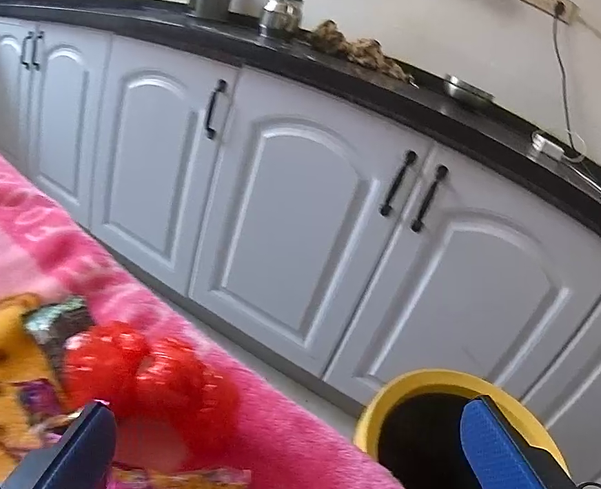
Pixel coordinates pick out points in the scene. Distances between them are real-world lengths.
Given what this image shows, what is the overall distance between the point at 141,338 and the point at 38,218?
240mm

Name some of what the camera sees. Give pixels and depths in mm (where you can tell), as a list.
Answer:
- dark snack wrapper (54, 329): 260 mm
- pink candy wrapper (179, 485): 205 mm
- red mesh bag (151, 377)

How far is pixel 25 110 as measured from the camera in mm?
1148

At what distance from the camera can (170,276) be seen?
1.076 meters

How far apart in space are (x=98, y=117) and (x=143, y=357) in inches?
38.21

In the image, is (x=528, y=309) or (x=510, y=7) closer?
(x=528, y=309)

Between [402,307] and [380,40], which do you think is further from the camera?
[380,40]

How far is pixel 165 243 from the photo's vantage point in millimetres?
1041

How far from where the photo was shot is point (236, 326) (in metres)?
1.028

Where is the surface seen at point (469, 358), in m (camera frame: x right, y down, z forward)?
(0.335, 0.217, 0.770)

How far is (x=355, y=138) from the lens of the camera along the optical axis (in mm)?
736

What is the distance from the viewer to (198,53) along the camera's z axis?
0.808 meters

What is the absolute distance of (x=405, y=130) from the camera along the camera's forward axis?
0.690 metres

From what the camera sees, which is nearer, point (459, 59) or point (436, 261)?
point (436, 261)

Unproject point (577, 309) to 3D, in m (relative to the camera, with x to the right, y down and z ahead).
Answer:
(0.498, 0.101, 0.639)

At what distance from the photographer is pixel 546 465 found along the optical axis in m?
0.075

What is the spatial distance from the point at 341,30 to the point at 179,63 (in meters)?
0.596

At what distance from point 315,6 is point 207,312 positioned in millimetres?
996
